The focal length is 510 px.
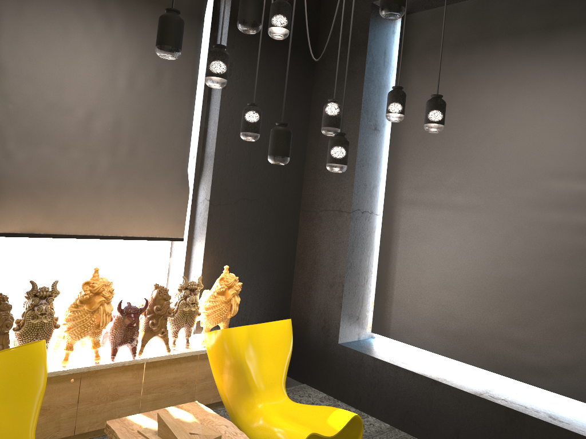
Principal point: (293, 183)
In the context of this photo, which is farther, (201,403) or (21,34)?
(201,403)

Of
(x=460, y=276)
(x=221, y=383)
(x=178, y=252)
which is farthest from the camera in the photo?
(x=178, y=252)

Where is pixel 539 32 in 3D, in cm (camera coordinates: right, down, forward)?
(196, -119, 401)

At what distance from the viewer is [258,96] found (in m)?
4.76

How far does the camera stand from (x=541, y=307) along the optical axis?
3.79 metres

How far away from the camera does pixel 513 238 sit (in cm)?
400

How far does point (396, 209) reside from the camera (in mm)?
4843

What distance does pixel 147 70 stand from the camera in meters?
4.24

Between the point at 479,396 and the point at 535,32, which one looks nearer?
the point at 479,396

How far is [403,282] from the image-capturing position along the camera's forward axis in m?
4.71

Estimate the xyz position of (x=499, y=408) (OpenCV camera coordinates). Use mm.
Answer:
(1437, 1577, 3526)

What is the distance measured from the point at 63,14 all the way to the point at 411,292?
3694 millimetres

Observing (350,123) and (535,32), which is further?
(350,123)

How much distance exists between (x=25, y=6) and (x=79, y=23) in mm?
385

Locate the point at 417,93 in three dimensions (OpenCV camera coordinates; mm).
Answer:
(1180, -848, 4797)

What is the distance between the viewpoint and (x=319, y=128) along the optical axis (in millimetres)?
5109

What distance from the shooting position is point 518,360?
3.87 m

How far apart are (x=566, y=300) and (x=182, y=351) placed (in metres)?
2.86

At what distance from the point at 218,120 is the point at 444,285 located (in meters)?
2.44

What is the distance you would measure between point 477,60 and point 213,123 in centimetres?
237

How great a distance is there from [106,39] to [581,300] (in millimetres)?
4059

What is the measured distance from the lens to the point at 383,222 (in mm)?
4937

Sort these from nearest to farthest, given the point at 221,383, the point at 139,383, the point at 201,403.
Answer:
the point at 221,383, the point at 139,383, the point at 201,403
